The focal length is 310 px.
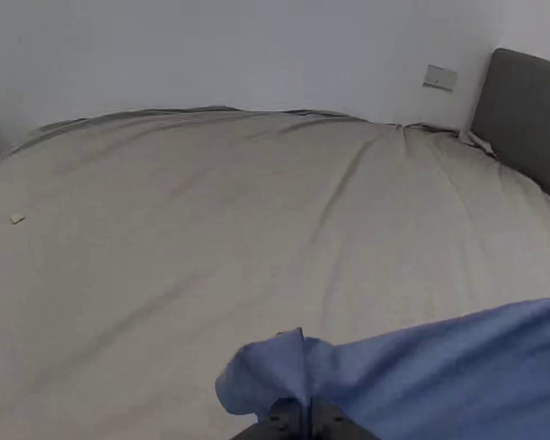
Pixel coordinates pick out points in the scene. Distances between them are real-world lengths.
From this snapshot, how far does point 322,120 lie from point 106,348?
1.069 meters

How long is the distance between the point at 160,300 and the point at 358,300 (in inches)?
10.23

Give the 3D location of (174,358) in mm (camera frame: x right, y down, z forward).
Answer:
(-112, 147, 309)

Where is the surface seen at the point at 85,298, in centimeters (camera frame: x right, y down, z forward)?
(-25.7, 9.6, 36.8)

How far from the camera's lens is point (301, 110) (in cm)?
124.9

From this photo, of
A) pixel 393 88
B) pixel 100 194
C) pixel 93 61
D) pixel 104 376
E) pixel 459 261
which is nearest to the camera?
pixel 104 376

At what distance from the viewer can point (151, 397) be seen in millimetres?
267

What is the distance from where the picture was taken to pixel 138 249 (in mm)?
458

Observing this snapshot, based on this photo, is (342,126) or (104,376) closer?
(104,376)

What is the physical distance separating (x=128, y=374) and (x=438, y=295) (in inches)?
16.87

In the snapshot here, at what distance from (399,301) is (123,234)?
442 millimetres

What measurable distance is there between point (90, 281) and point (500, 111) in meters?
1.564

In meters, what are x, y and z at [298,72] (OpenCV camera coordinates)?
(0.080, -0.585, 1.158)

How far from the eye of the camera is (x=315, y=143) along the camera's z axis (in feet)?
2.990

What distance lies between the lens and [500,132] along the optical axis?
1.135 meters

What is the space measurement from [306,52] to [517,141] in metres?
0.936

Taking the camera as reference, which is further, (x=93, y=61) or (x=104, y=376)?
(x=93, y=61)

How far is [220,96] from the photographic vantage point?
1169 millimetres

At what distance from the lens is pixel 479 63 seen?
1.175 m

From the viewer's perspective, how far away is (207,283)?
408 millimetres

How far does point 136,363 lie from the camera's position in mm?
299

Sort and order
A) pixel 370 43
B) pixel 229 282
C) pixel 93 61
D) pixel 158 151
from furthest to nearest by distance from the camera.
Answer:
1. pixel 370 43
2. pixel 93 61
3. pixel 158 151
4. pixel 229 282

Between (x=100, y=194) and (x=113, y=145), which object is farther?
(x=113, y=145)
